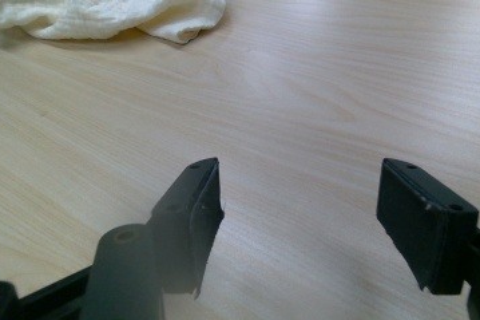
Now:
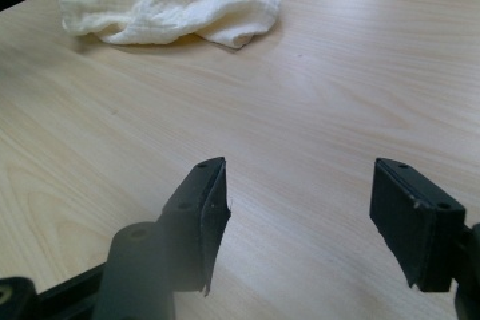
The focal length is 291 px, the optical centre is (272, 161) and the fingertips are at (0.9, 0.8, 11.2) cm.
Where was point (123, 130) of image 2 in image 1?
[53, 133]
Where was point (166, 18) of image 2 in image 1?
[103, 10]
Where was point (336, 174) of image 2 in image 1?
[283, 171]
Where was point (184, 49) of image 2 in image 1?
[125, 44]
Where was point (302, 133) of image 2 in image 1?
[250, 130]
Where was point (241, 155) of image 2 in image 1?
[184, 156]
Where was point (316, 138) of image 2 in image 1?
[263, 134]
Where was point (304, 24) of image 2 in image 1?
[252, 19]
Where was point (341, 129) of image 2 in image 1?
[288, 124]
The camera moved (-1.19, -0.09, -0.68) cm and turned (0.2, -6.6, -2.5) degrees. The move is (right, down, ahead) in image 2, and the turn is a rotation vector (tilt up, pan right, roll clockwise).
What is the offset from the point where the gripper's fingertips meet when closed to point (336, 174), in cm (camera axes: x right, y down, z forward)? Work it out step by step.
Same point in image 1: (283, 171)
Lens distortion: small
Without the rotation = (283, 171) rotated by (-0.2, 6.6, 2.5) degrees = (316, 173)
Parallax in x = 316 - 336 = -20 px
Pixels from centre = 316 - 272 = 44 px
Depth = (focal length × move right - pixels from centre × move ahead) / parallax = (291 × (-1.19) - 44 × (-0.68)) / (-20) = (-346.29 - (-29.92)) / (-20) = -316.37 / (-20) = 15.8 cm
Right of the camera = (x - centre x) × depth / focal length = (336 - 272) × 15.8 / 291 = 3.5 cm
Down from the camera = (y - centre y) × depth / focal length = (174 - 161) × 15.8 / 291 = 0.7 cm
From the fingertips = (right, down, depth) - fingertips = (3.5, 0.7, 15.8) - (0.9, 0.8, 11.2) = (2.6, -0.1, 4.6) cm
Would closing now pinch that exact spot? no
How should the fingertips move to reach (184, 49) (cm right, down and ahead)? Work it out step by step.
Same point in image 1: (125, 44)
Lens distortion: small, but the point shifts too little to triangulate reliably
Estimated depth ≈ 28.4 cm
Right of the camera = (x - centre x) × depth / focal length = (184 - 272) × 28.4 / 291 = -8.6 cm
Down from the camera = (y - centre y) × depth / focal length = (49 - 161) × 28.4 / 291 = -10.9 cm
From the fingertips = (right, down, depth) - fingertips = (-8.6, -10.9, 28.4) - (0.9, 0.8, 11.2) = (-9.5, -11.7, 17.2) cm
Would closing now pinch that exact spot? no
